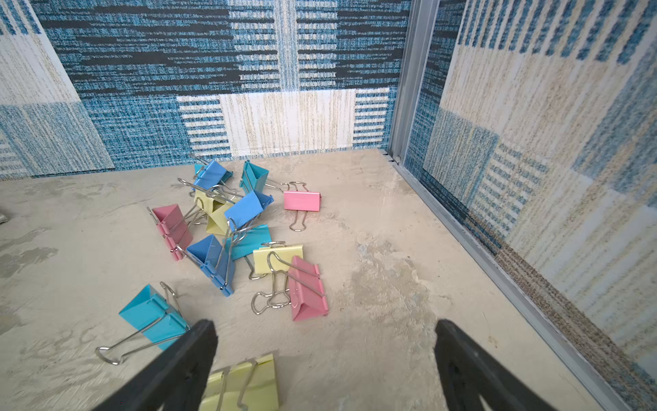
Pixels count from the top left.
> Swinging the camera to the right, is the blue clip at pixel (x=206, y=253) lost from view earlier or later than the middle of the current shot?
earlier
> Which side should I shove the blue clip at pixel (x=206, y=253) from, right or left, so it slides out of the frame across the more distant side edge?
left
